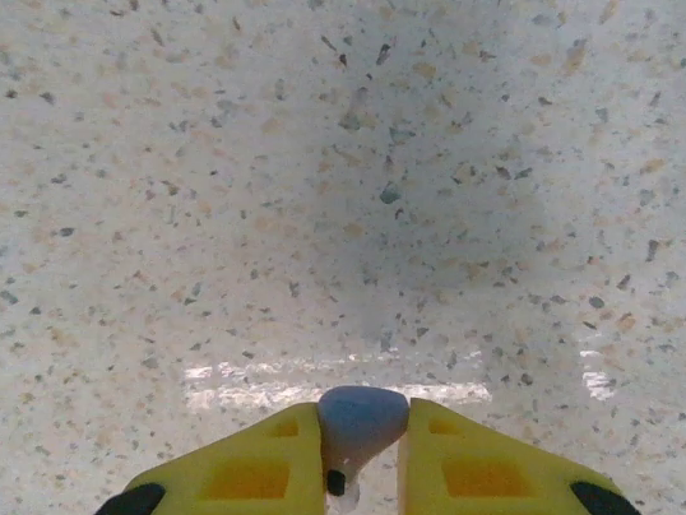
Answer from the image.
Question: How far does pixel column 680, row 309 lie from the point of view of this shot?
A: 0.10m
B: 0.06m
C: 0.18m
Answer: A

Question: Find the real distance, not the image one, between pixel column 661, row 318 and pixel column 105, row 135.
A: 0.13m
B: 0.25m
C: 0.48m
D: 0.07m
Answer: A

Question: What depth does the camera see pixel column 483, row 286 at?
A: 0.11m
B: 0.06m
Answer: A

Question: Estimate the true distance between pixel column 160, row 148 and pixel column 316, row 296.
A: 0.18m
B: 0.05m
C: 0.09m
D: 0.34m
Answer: B

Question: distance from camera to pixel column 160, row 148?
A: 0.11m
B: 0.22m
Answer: A

